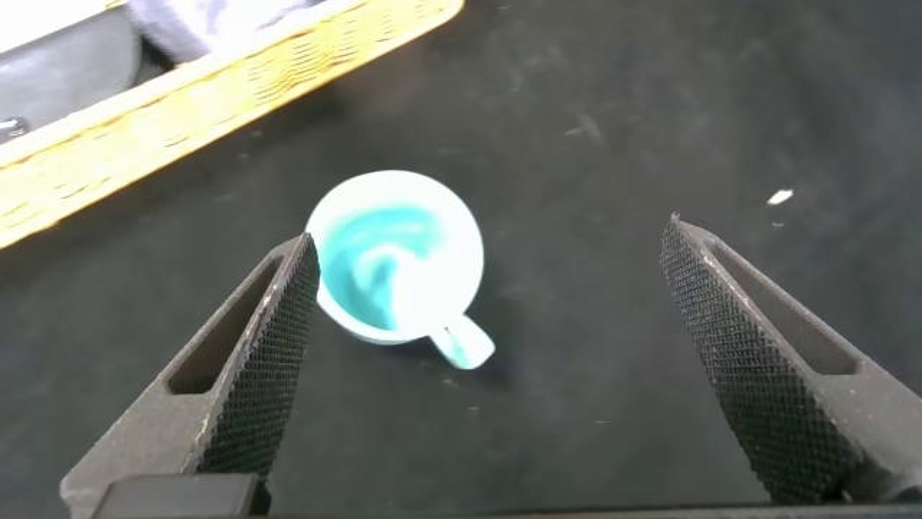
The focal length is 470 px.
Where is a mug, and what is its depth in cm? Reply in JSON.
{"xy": [396, 274], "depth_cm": 29.9}
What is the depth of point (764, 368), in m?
0.083
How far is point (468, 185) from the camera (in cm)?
32.6
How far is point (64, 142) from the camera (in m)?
0.227
